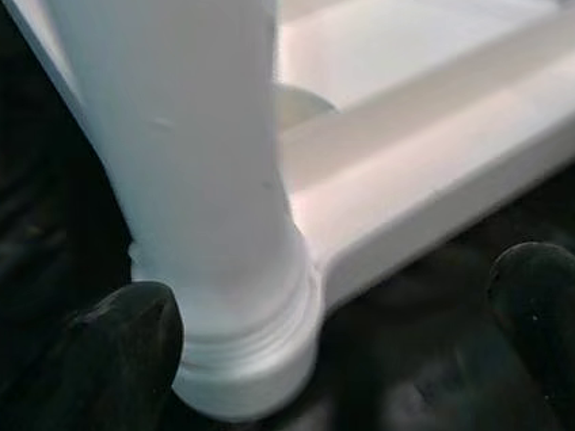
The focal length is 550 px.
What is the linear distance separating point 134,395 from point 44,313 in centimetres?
10.2

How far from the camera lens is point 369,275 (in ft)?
0.56

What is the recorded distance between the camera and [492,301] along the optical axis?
10.1 centimetres

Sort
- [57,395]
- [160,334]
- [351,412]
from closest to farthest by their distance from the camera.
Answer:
[57,395]
[160,334]
[351,412]

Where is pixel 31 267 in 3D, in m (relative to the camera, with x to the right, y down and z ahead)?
(-0.082, 0.017, 0.176)

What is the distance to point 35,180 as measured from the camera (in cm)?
19.9

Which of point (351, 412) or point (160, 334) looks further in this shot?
point (351, 412)

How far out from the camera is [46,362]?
0.07 m

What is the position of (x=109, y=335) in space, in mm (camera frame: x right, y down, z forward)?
(-24, 16, 74)

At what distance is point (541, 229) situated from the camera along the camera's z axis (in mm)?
185

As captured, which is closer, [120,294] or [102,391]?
[102,391]

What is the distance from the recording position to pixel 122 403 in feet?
0.24

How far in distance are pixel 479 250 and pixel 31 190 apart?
0.510 feet

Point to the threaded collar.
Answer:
[248, 363]

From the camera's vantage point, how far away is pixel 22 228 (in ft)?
0.61

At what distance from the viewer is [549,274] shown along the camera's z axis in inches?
3.38
